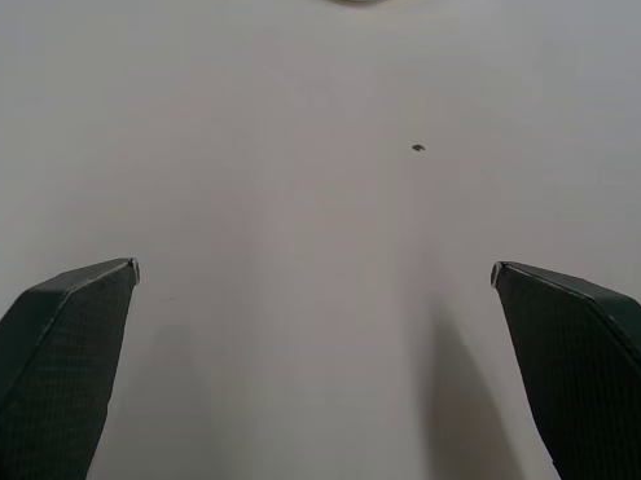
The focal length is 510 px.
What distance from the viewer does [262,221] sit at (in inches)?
5.29

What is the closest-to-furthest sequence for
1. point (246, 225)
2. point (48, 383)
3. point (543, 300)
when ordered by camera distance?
point (48, 383) < point (543, 300) < point (246, 225)

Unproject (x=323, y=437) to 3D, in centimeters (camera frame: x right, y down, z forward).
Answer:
(0.0, 4.0, 10.2)

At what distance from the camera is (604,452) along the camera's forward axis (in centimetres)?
7.0

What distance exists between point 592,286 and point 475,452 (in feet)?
0.142

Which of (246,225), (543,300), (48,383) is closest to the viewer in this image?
(48,383)

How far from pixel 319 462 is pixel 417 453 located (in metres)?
0.020

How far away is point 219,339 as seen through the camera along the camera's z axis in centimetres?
11.1

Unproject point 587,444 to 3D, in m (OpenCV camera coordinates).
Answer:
(0.037, 0.029, 0.073)

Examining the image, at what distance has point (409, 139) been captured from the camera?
0.163 metres

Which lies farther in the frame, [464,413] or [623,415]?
[464,413]

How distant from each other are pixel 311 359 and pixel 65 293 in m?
0.058

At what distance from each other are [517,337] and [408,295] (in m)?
0.035

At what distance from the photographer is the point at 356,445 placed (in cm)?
10.2

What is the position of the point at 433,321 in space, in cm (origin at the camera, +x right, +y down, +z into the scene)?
(2.6, 1.9, 12.2)

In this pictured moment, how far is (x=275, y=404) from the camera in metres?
0.105

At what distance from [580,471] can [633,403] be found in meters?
0.016

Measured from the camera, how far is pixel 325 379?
0.110 meters

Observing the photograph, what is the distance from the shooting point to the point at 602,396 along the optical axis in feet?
0.231

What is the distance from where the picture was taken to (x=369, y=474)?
3.90 inches

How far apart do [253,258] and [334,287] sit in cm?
2.1

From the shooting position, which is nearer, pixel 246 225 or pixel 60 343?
pixel 60 343

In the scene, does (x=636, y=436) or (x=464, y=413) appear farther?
(x=464, y=413)
